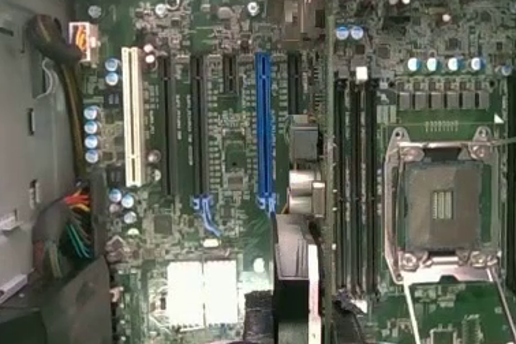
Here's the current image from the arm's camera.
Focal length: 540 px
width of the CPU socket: 8 centimeters
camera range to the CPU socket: 35 centimeters
